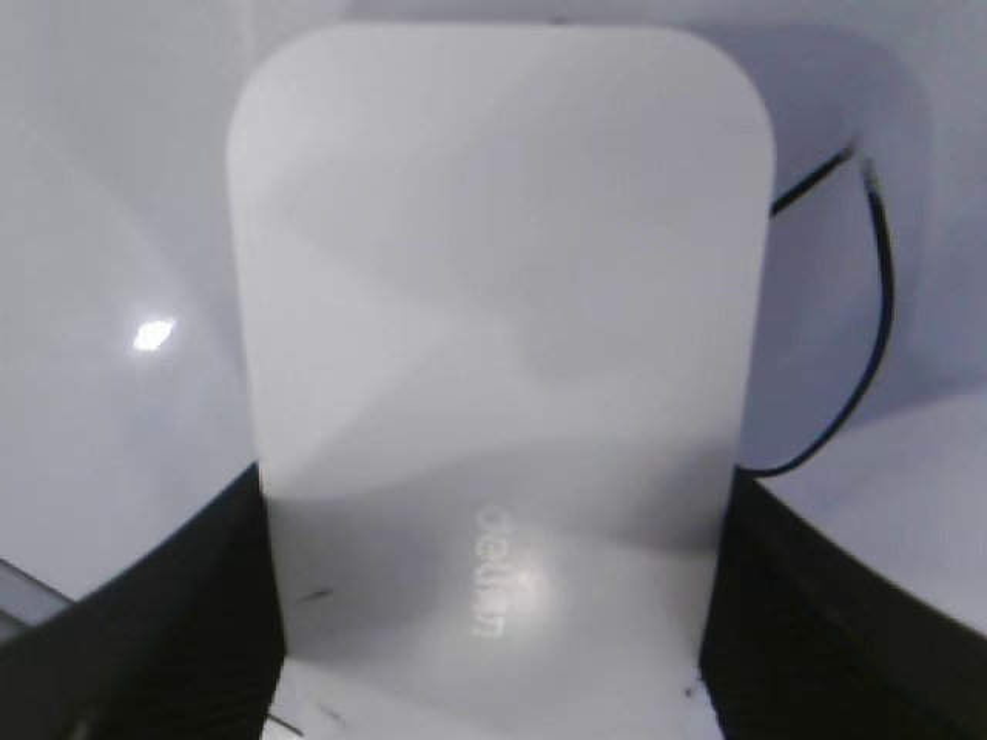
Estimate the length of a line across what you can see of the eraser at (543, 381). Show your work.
Physical span ≈ 6.0 cm
Opposite edges: (249, 381), (747, 381)
Span in pixels = 747 - 249 = 498 px
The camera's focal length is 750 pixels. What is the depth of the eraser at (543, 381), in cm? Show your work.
Depth = focal length * physical span / span in pixels = 750 * 6.0 / 498 = 9.0 cm
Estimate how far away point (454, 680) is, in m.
0.107
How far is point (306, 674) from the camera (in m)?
0.109
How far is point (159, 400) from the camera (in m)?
0.120
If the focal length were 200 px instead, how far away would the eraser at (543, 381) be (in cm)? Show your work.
Depth = focal length * physical span / span in pixels = 200 * 6.0 / 498 = 2.4 cm
